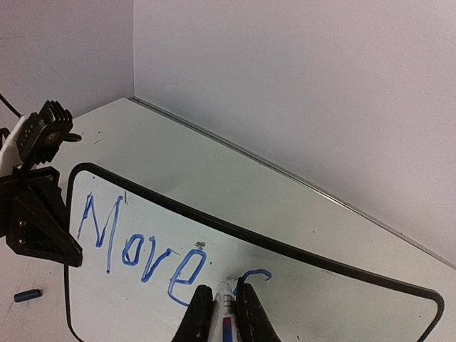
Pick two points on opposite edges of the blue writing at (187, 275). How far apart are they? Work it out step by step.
Real size ≈ 1.5 cm
Endpoints: (175, 271), (195, 279)
Size in pixels = √((195 - 175)² + (279 - 271)²) = 22 px
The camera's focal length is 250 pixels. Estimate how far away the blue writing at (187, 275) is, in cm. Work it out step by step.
Depth = focal length · real size / size in pixels = 250 · 1.5 / 22 = 17.0 cm
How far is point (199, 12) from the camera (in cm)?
47.0
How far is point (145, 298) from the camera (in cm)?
16.9
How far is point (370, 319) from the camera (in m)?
0.130
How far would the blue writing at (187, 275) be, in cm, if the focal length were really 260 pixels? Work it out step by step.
Depth = focal length · real size / size in pixels = 260 · 1.5 / 22 = 17.7 cm
